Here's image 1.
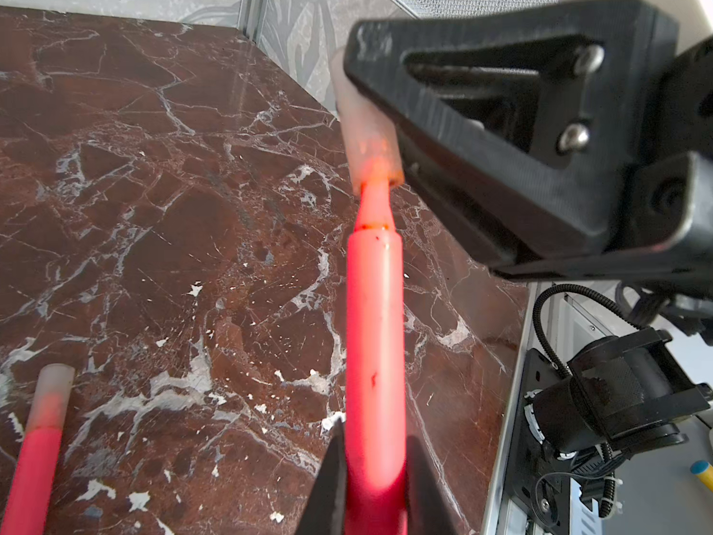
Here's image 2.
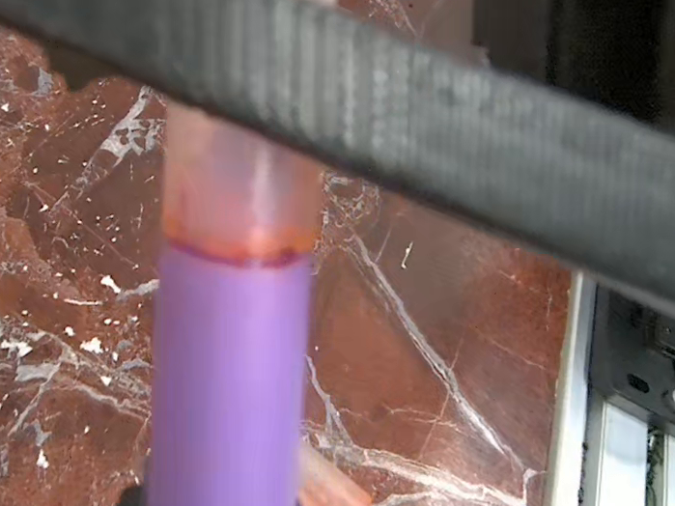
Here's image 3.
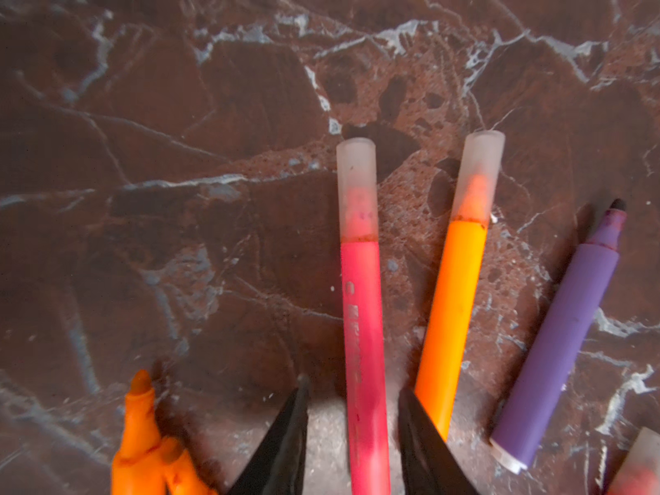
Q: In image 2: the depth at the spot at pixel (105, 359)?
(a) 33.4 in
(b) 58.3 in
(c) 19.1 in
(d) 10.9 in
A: d
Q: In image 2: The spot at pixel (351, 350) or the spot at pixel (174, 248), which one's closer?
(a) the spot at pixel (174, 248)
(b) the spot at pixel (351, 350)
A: a
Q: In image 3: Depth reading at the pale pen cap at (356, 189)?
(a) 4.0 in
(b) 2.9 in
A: a
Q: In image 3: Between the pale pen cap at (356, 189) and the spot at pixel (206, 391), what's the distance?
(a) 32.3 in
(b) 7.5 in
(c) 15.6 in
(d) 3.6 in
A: d
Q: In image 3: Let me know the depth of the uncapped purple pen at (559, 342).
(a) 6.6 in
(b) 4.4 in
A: b
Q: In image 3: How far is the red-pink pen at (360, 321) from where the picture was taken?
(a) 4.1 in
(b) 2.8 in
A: a
